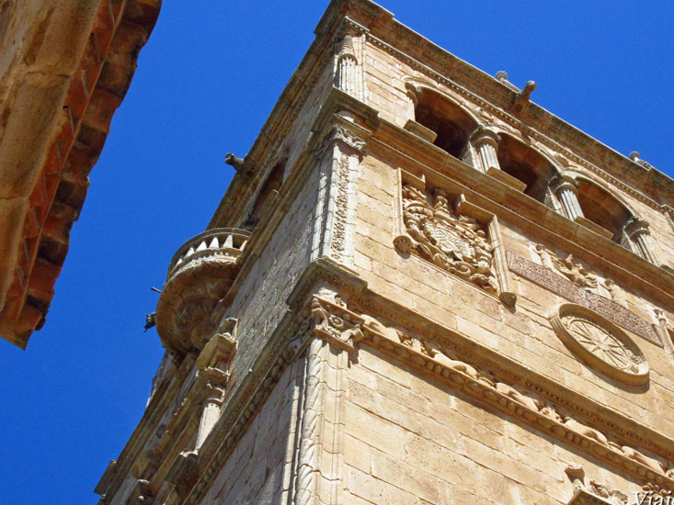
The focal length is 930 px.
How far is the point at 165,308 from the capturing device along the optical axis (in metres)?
14.4

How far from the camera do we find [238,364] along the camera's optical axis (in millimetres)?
10285

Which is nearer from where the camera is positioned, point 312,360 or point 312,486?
point 312,486

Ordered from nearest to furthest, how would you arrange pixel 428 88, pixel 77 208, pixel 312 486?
pixel 77 208, pixel 312 486, pixel 428 88

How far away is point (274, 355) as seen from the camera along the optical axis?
819 centimetres

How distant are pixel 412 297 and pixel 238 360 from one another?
2333 millimetres

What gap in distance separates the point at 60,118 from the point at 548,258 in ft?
28.4

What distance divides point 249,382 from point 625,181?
11382 mm

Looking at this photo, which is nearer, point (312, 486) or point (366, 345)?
point (312, 486)

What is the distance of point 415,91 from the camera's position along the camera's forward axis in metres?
15.3

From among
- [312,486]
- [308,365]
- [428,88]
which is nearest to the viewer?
[312,486]

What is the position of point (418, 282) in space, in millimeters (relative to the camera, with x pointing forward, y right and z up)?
(9506, 837, -305)

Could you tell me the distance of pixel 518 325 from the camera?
32.4 feet

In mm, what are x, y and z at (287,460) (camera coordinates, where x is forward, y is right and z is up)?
(6608, -351, -1474)

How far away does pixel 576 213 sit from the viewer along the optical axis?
14.9 m

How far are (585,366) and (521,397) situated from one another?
1710 mm

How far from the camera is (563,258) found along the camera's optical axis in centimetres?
1216

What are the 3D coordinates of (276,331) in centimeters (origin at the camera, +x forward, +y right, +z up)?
(836, -54, -71)

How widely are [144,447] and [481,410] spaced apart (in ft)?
29.5

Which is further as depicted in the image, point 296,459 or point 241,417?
point 241,417

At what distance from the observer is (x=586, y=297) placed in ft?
37.6

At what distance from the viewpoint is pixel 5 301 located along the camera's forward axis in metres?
4.73

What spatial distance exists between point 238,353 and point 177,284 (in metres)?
3.71
